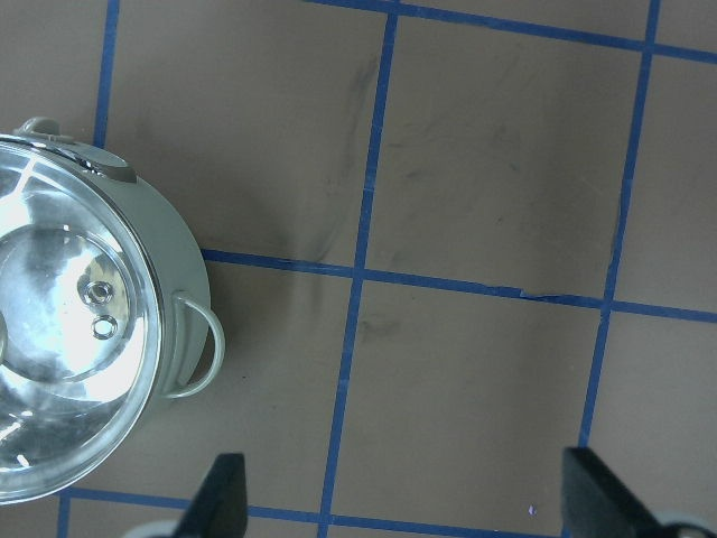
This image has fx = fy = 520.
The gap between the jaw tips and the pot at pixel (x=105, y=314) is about 30.4 centimetres.
